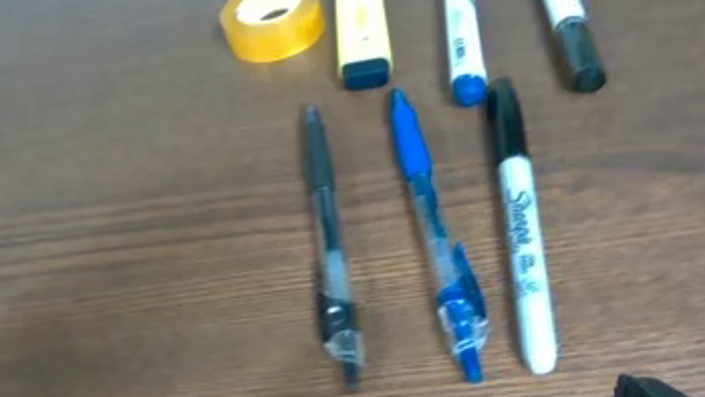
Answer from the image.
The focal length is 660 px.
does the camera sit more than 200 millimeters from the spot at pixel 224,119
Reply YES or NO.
YES.

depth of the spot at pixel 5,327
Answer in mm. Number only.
269

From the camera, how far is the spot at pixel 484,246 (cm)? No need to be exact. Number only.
26

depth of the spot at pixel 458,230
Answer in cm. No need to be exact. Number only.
26

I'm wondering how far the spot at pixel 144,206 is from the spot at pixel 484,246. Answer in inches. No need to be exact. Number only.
6

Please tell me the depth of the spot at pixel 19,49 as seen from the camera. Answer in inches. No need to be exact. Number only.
16

